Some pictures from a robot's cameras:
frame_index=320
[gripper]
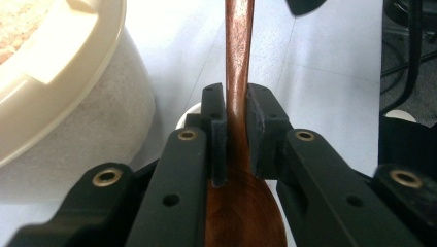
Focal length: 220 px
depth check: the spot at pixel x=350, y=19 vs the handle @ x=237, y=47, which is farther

spot at pixel x=350, y=19

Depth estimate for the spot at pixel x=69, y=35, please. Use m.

0.102

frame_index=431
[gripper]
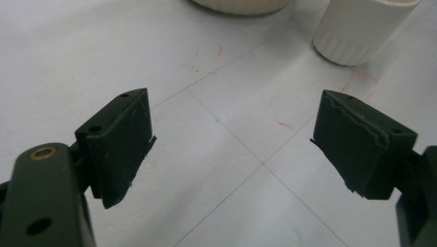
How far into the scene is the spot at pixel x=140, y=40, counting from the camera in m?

0.226

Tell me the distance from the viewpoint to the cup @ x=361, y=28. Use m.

0.190

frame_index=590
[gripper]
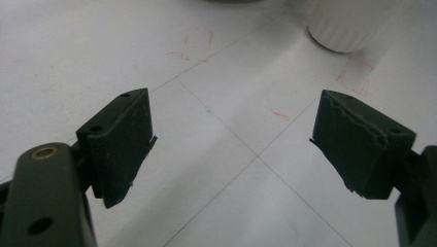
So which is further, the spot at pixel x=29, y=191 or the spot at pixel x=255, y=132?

spot at pixel x=255, y=132

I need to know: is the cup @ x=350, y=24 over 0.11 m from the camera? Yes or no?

yes

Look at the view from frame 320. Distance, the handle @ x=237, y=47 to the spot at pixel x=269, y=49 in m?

0.200

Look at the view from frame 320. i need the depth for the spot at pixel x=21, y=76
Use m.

0.091

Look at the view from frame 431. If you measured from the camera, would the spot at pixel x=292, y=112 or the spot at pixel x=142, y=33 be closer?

spot at pixel x=292, y=112

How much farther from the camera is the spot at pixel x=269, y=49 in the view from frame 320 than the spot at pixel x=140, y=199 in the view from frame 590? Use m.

0.146

